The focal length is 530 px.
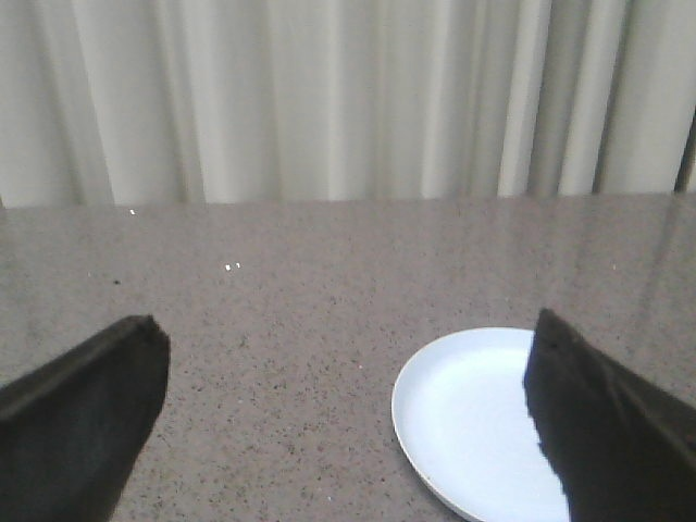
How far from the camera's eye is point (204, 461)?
36.1 cm

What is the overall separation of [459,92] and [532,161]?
14.6 cm

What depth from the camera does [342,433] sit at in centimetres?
38.0

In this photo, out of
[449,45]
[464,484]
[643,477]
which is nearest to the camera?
[643,477]

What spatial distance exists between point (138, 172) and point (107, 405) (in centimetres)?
70.7

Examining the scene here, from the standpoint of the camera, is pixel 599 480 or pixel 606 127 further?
pixel 606 127

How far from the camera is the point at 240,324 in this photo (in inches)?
19.45

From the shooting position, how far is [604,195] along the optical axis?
0.74 meters

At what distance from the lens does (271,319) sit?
501 mm

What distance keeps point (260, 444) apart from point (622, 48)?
62.9cm

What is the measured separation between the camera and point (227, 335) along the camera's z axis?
48.1cm

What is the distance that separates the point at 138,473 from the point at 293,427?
0.343 feet

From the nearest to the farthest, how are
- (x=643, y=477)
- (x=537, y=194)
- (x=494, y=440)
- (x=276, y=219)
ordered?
(x=643, y=477) → (x=494, y=440) → (x=276, y=219) → (x=537, y=194)

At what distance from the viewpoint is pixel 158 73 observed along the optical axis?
685 millimetres

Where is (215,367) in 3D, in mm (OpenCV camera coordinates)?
(-110, 108, 443)

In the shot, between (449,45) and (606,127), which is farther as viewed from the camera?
(606,127)

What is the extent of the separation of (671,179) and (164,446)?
71.5 cm

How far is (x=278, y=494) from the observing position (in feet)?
1.11

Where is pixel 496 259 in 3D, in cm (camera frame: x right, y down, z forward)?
(16.3, 2.5, 59.0)

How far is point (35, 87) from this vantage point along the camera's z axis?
69.1 centimetres

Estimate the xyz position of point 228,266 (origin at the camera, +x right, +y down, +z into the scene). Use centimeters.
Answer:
(-13.3, 3.3, 58.9)

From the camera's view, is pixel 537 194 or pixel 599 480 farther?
pixel 537 194
